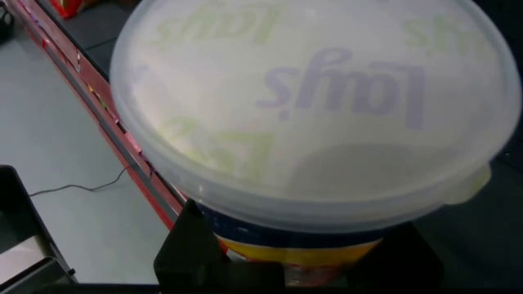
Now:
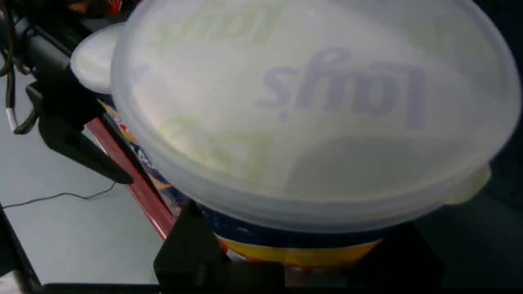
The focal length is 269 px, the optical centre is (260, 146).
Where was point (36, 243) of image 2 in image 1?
hidden
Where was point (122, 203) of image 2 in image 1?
[127, 195]
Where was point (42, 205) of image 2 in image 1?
[48, 197]
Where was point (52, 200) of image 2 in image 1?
[59, 192]
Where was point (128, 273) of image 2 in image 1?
[134, 262]
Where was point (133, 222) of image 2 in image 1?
[139, 213]
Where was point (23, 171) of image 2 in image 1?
[30, 165]
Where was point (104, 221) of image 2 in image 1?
[110, 213]
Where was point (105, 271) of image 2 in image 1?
[111, 261]
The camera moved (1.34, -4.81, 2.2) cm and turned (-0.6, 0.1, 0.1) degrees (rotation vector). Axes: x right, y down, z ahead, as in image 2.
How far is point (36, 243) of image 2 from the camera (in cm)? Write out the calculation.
In image 1: hidden, so can't triangulate
Depth ≈ 118.6 cm
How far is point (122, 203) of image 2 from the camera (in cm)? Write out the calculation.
In image 1: (127, 195)
Lens distortion: small
With the camera's turn undone = (127, 195) rotated by (0.6, -0.1, -0.1) degrees = (127, 192)
Disparity in y = 192 − 203 = -11 px
Pixels from centre = 192 − 146 = 46 px
Depth = (focal length × move down − pixels from centre × move ahead) ÷ disparity = (269 × (-4.81) − 46 × 2.2) ÷ (-11) = (-1293.89 − 101.2) ÷ (-11) = -1395.09 ÷ (-11) = 126.8 cm
